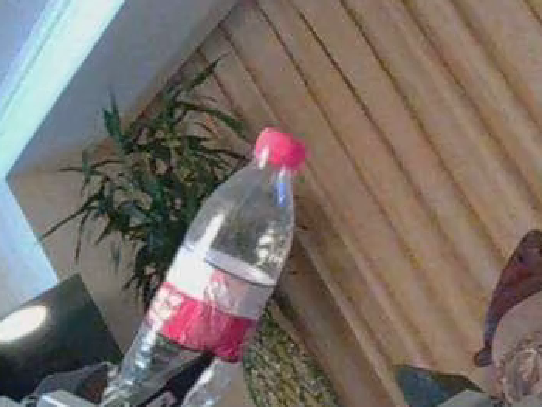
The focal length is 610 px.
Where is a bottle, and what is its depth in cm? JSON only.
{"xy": [222, 277], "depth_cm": 37.3}
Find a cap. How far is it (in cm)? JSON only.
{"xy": [287, 153], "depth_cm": 37.8}
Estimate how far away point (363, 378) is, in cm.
283.9
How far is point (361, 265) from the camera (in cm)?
271.1
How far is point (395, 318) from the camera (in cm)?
267.0
